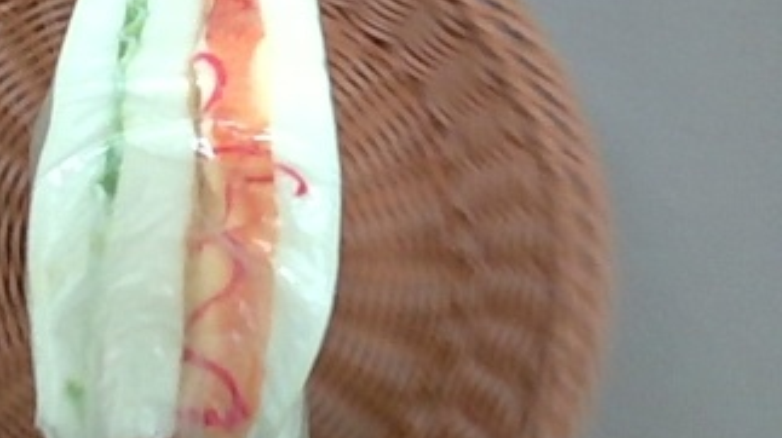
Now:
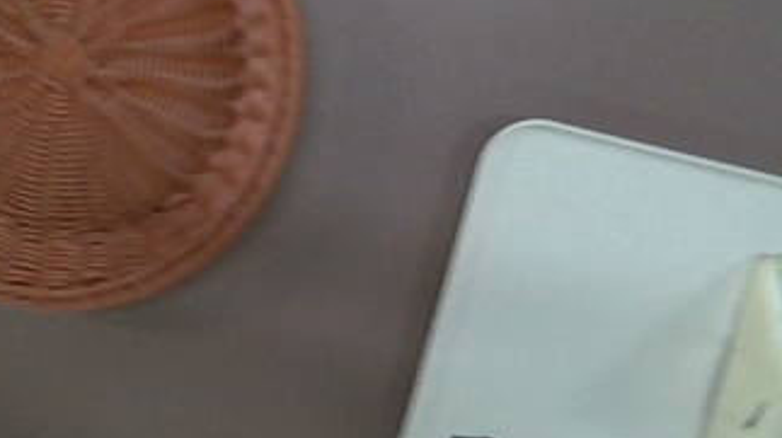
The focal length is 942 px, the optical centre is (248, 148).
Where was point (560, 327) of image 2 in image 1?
out of view
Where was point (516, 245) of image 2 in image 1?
out of view
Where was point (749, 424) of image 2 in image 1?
out of view
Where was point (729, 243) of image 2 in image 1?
out of view
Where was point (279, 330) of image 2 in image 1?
out of view
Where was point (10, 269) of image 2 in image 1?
out of view
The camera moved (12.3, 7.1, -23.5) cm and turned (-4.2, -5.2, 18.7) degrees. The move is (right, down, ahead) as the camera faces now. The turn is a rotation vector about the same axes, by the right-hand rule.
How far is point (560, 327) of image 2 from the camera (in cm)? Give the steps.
Match in image 1: out of view, so can't triangulate
Depth ≈ 59.7 cm
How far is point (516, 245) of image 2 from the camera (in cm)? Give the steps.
Match in image 1: out of view, so can't triangulate
Depth ≈ 59.1 cm
